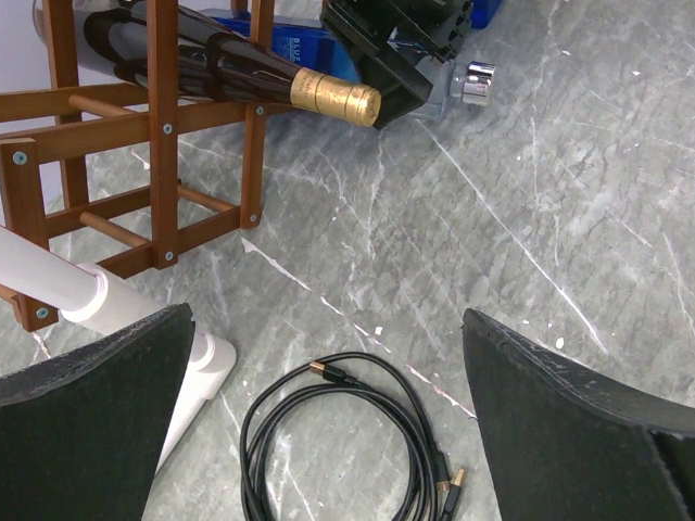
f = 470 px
which one closer to camera, the surface at x=0, y=73 or the surface at x=101, y=220?
Answer: The surface at x=101, y=220.
The surface at x=362, y=345 is less than 690 mm from camera, true?
Answer: yes
What's the depth to the surface at x=251, y=460, in mm?
Answer: It's 381 mm away.
Which is at less depth: the surface at x=321, y=444 or the surface at x=173, y=25?
Answer: the surface at x=173, y=25
Estimate the real-world distance between the surface at x=362, y=345 and the surface at x=173, y=25. (in mm)
Answer: I get 282 mm.
Compute the norm of the vector from the surface at x=101, y=220 to the surface at x=664, y=386. (in mm)
Answer: My estimate is 461 mm.
Check whether the distance from the camera to the surface at x=664, y=386 is below 420 mm.
Answer: yes
